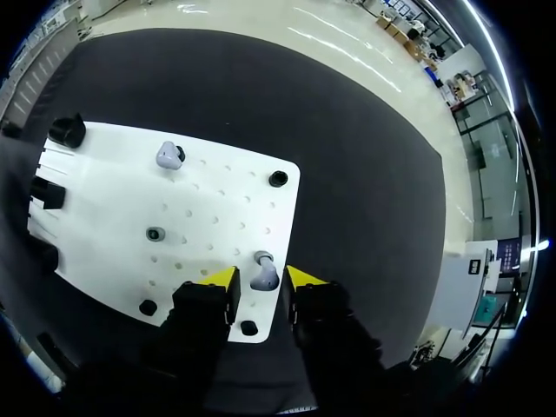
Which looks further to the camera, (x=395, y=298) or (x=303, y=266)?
(x=395, y=298)

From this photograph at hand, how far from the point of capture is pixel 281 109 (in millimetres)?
162

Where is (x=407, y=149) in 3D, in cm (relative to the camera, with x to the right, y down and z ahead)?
(21.7, -8.3, 21.7)

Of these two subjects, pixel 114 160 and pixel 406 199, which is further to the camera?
pixel 406 199

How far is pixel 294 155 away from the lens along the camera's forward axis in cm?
15.8

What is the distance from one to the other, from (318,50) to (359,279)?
1.036ft

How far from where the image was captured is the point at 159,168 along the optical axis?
0.402 ft

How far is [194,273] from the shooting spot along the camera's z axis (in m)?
0.120

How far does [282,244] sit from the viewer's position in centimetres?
14.0

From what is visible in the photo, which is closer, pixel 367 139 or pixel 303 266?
pixel 303 266

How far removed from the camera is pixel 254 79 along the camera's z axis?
0.160 meters

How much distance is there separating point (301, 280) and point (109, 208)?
150 mm

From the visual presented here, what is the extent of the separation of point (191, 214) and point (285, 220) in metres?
0.071

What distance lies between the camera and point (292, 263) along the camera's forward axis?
0.473 ft

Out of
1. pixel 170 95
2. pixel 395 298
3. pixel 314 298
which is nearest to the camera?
pixel 314 298

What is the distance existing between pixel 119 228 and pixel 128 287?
4.7cm

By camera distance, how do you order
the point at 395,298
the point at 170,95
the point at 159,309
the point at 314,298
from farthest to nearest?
1. the point at 395,298
2. the point at 170,95
3. the point at 159,309
4. the point at 314,298

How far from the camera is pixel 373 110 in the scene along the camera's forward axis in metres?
0.206

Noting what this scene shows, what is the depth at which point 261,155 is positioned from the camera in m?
0.145

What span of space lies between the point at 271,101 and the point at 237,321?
0.653ft

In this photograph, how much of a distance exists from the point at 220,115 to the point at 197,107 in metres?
0.023

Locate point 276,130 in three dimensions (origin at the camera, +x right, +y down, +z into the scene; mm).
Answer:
(8, -65, 157)

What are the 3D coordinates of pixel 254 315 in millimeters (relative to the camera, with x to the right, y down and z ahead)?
(-10, 90, 127)
